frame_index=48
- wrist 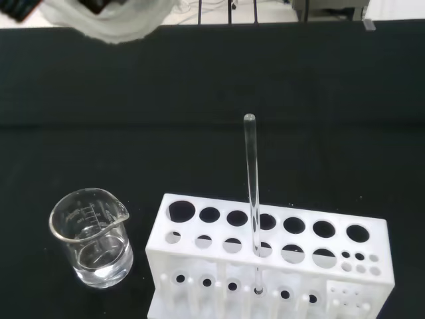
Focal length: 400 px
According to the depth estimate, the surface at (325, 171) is 567 mm from the camera.
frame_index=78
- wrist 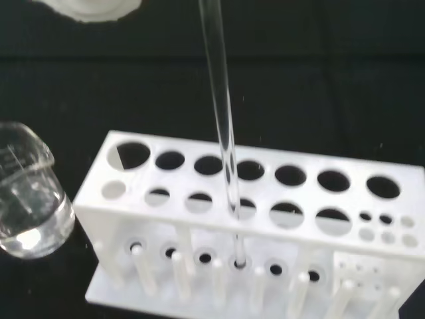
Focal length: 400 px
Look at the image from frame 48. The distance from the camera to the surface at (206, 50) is 802 mm.
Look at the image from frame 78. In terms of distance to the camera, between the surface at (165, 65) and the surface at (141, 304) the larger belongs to the surface at (165, 65).
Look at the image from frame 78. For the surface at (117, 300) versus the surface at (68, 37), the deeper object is the surface at (68, 37).
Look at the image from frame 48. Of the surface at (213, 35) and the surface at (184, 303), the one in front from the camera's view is the surface at (184, 303).
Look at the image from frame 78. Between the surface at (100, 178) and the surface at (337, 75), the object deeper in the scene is the surface at (337, 75).
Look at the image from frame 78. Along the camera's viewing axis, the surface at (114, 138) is 304 mm out.
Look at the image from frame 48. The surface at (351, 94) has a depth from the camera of 690 mm.
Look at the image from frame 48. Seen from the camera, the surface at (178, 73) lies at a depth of 748 mm.
